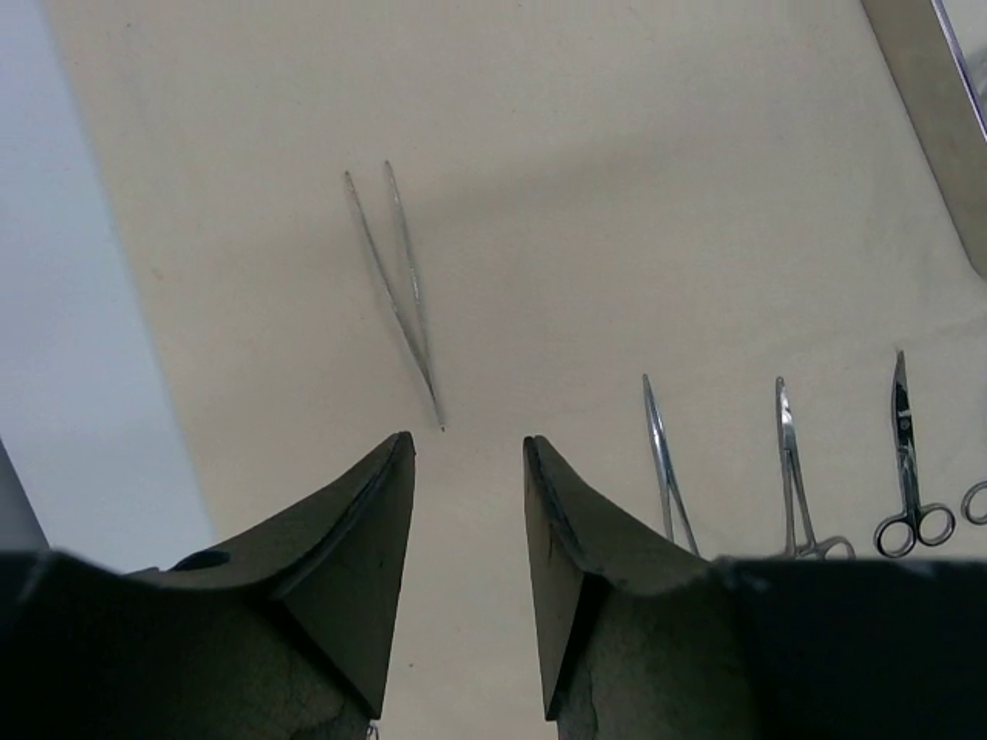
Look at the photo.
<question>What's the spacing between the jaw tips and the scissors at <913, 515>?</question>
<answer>14.0 inches</answer>
